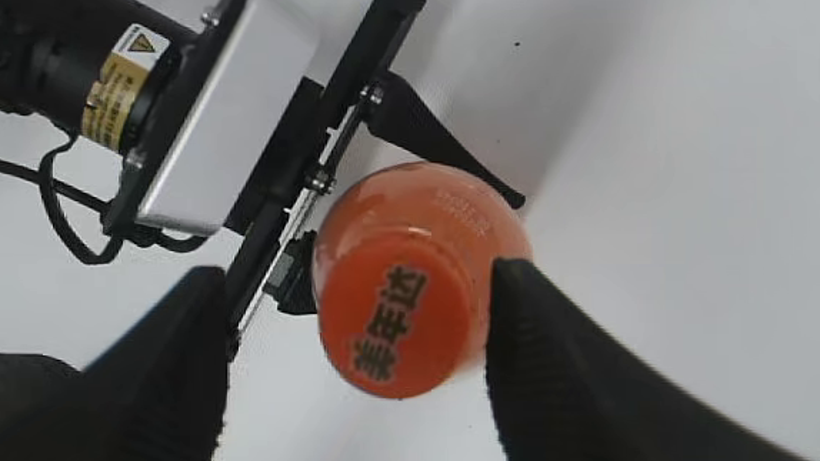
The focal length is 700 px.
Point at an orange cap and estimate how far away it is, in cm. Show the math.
Position in the image: (396, 306)
Edge pixels: (340, 372), (454, 258)
Span in the image = √((454 - 340)² + (372 - 258)²) = 161 px
Physical span ≈ 3.1 cm
Depth = focal length × physical span / span in the image = 700 × 3.1 / 161 = 13.5 cm
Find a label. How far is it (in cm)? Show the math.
Position in the image: (142, 46)
Edge pixels: (93, 140), (148, 30)
Span in the image = √((148 - 93)² + (140 - 30)²) = 123 px
Physical span ≈ 4.6 cm
Depth = focal length × physical span / span in the image = 700 × 4.6 / 123 = 26.2 cm
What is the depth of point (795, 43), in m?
0.339
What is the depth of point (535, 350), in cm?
9.4
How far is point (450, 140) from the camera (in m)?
0.271
